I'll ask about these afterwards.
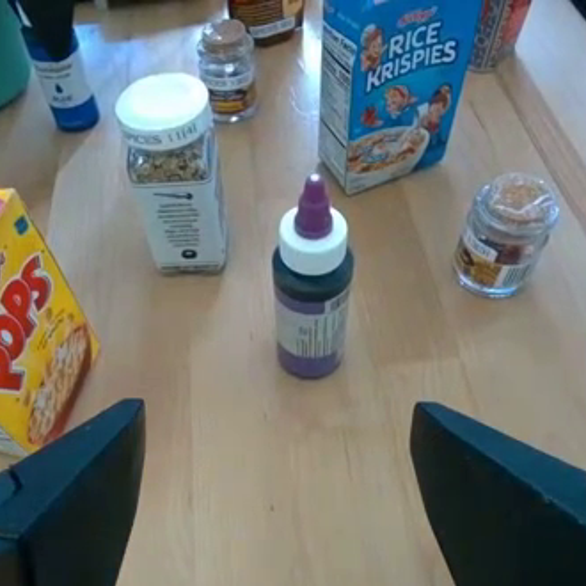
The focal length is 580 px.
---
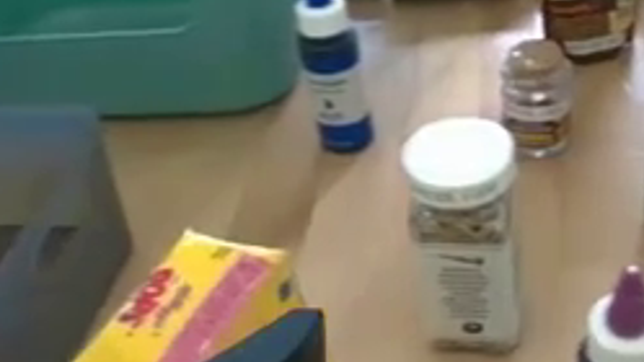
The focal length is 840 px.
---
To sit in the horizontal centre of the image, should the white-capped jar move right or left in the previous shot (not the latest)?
right
